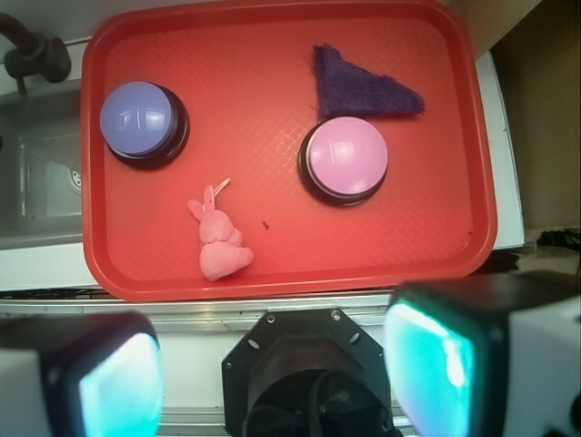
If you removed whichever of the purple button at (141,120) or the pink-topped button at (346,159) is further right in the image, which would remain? the purple button
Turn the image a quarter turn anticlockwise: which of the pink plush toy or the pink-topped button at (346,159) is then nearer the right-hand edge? the pink plush toy
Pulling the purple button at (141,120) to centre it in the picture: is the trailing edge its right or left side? left
